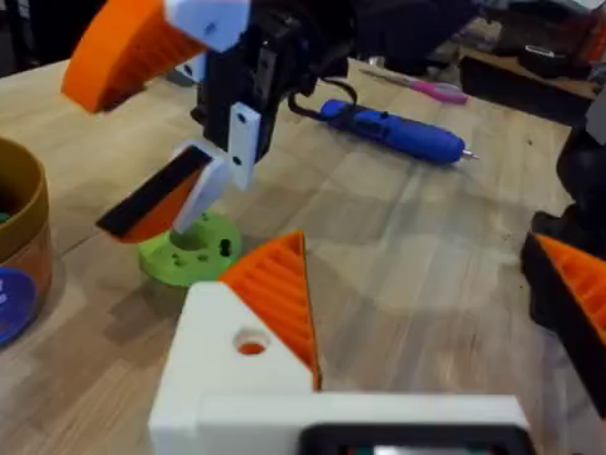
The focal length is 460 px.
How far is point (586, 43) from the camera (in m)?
1.897
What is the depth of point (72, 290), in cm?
35.2
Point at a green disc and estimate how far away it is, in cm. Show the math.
Pixel: (184, 258)
Endpoints: (150, 275), (238, 232)
Span in pixels = √((238 - 150)² + (275 - 232)²) = 98 px
Real span ≈ 8.3 cm
Distance = focal length · real span / span in pixels = 460 · 8.3 / 98 = 39.0 cm
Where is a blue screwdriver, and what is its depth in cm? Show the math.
Pixel: (418, 139)
Endpoints: (321, 112), (478, 157)
Span in pixels = √((478 - 321)² + (157 - 112)²) = 163 px
Real span ≈ 23.5 cm
Distance = focal length · real span / span in pixels = 460 · 23.5 / 163 = 66.3 cm
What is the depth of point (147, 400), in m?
0.293
